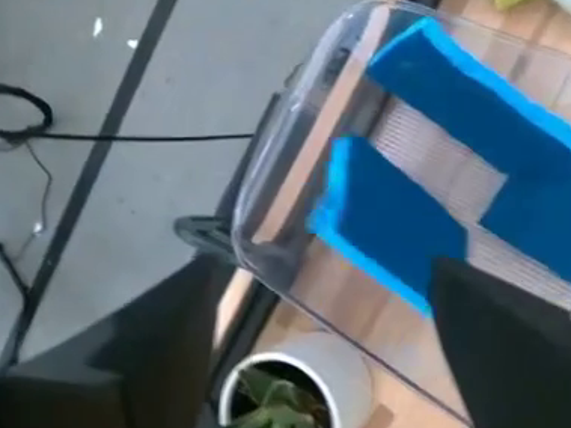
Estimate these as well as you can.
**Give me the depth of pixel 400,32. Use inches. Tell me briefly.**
In camera coordinates, pixel 400,32 has a depth of 9.5 in.

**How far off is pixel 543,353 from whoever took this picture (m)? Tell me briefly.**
Pixel 543,353 is at a depth of 0.068 m.

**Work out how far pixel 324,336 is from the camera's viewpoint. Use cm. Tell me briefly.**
The z-distance from the camera to pixel 324,336 is 33.6 cm.

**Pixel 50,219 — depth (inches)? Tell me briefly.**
Pixel 50,219 sits 66.6 in from the camera.

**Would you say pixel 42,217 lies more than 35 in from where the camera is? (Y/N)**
Y.

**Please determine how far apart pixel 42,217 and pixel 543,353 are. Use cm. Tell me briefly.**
A string stretched from pixel 42,217 to pixel 543,353 would measure 186.5 cm.

